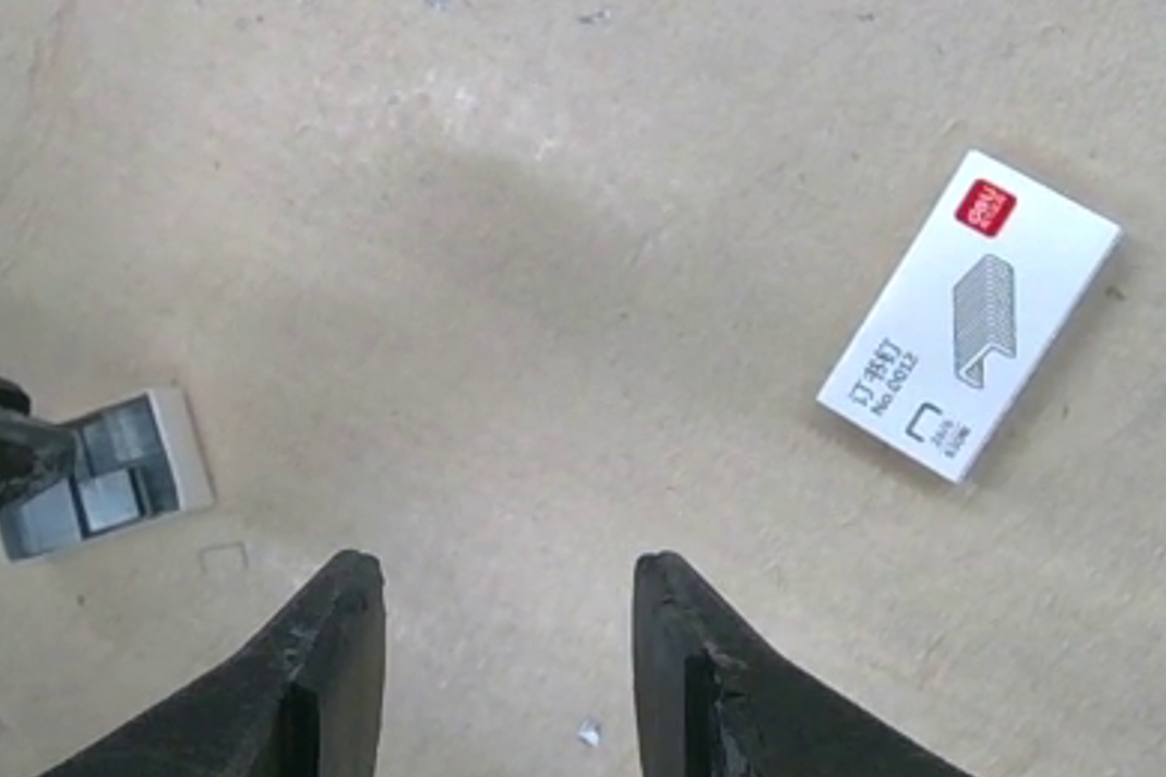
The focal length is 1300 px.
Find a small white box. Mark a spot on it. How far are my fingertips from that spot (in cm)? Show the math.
Where the fingertips would meet: pixel (506, 578), depth ≈ 15.0 cm
Small white box: pixel (1012, 246), depth ≈ 23.4 cm
Forward = object depth − fingertip depth = 23.4 − 15.0 = 8.4 cm
Right of the fingertips ≈ 9.0 cm
Down from the fingertips ≈ -5.1 cm
Distance = √(forward² + right² + down²) = √(8.4² + 9.0² + (-5.1)²) = 13.3 cm
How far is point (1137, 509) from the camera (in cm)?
24.5
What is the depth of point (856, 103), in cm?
25.6
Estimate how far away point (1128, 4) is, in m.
0.239
